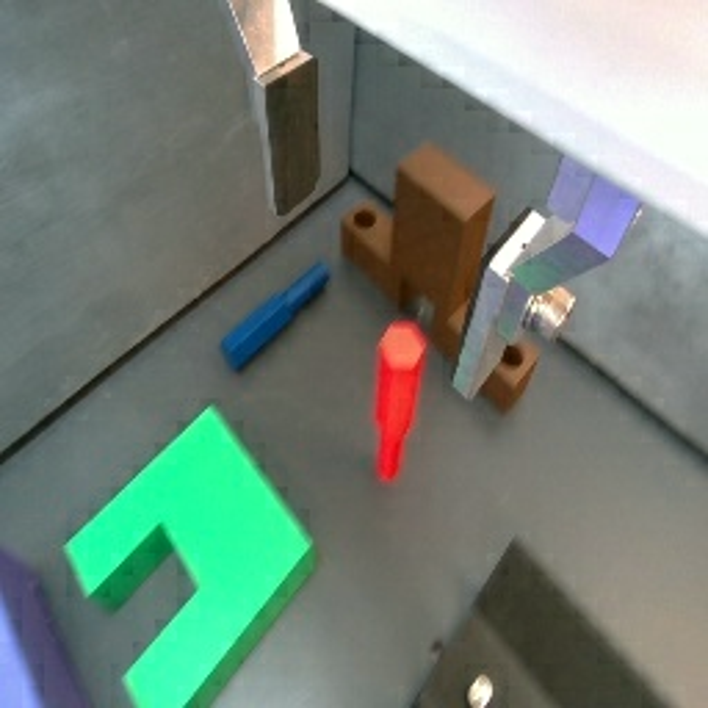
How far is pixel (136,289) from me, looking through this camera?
0.337 metres
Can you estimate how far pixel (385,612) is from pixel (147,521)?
0.145 metres
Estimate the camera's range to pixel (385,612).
0.255 metres
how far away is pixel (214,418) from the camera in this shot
0.282 metres
